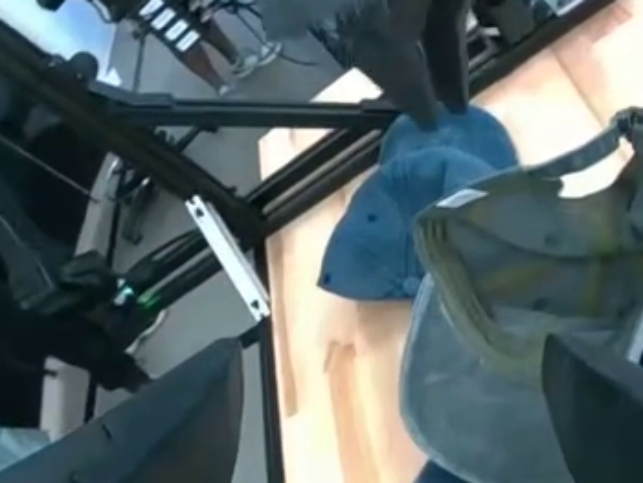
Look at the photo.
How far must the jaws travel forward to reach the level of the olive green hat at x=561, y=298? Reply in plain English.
To be level with the olive green hat at x=561, y=298, the gripper must still advance 0.288 m.
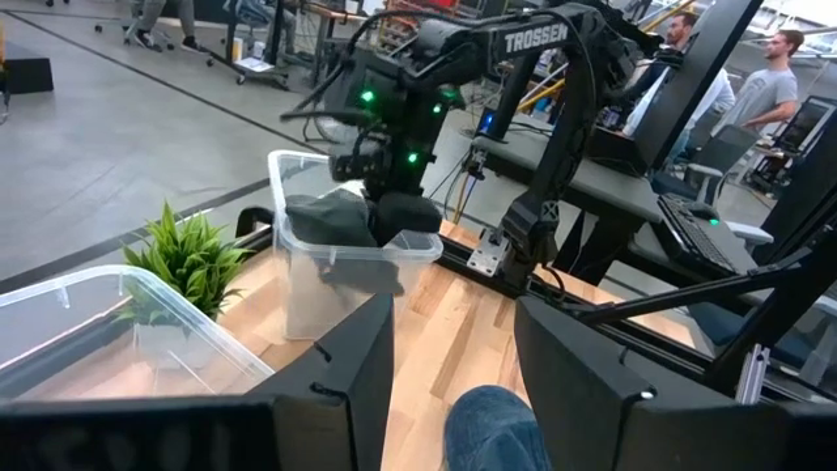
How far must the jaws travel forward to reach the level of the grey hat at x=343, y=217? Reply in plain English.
To be level with the grey hat at x=343, y=217, the gripper must still advance 0.360 m.
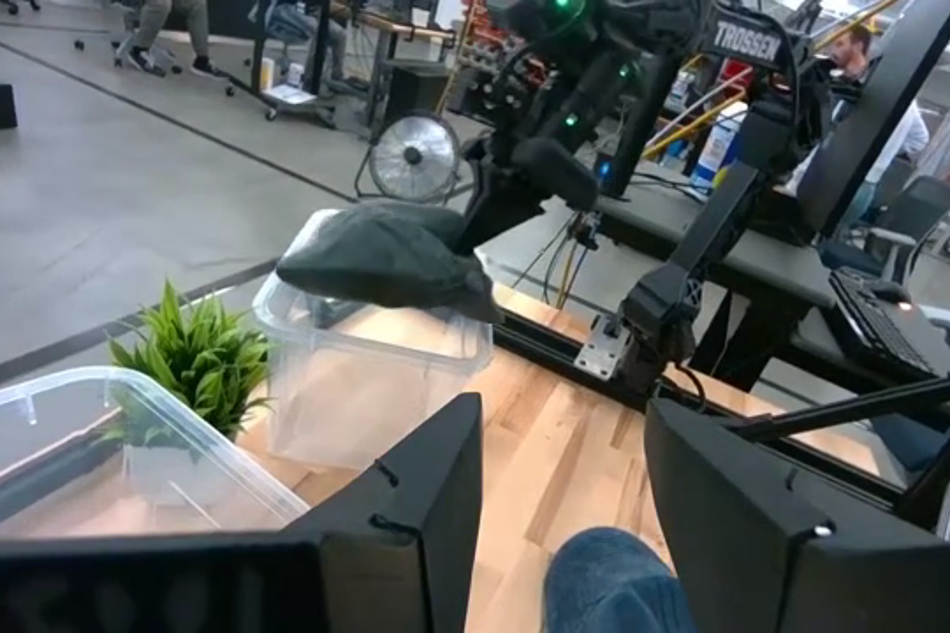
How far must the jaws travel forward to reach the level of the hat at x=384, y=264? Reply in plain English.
To be level with the hat at x=384, y=264, the gripper must still advance 0.315 m.
